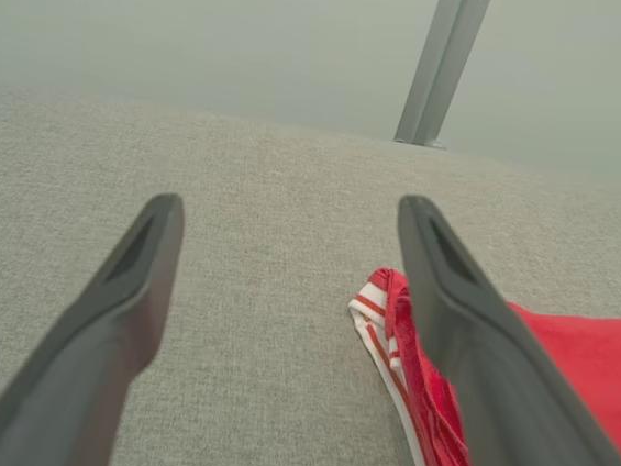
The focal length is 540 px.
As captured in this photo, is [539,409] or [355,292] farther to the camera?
[355,292]

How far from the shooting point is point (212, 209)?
329 millimetres

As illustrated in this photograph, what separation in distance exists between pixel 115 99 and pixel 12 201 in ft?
0.555

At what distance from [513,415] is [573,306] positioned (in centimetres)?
29.0

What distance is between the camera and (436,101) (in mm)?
700

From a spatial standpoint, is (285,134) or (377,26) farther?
(377,26)

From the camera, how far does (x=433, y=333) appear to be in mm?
93

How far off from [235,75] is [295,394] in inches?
20.05

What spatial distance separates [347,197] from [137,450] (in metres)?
0.223

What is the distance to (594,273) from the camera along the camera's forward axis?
0.368 metres

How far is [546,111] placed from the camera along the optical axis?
2.381 ft

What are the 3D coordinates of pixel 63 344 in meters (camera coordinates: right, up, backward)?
(-0.035, -0.016, -0.074)

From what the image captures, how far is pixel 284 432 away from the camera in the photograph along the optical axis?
0.226m

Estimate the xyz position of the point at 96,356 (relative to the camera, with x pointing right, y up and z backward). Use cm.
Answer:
(-3.0, -1.7, -7.5)

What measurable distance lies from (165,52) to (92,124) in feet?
0.955

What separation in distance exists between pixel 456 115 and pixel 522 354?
68.7cm

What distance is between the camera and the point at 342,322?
27.9 cm

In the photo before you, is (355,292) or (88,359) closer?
(88,359)

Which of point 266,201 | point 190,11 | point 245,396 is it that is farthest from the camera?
point 190,11

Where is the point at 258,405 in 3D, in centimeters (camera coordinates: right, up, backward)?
(-2.2, -7.2, -23.2)

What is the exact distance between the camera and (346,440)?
0.230 m

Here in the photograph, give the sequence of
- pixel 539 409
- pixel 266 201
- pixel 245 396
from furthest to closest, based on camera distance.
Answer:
1. pixel 266 201
2. pixel 245 396
3. pixel 539 409

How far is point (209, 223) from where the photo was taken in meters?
0.317
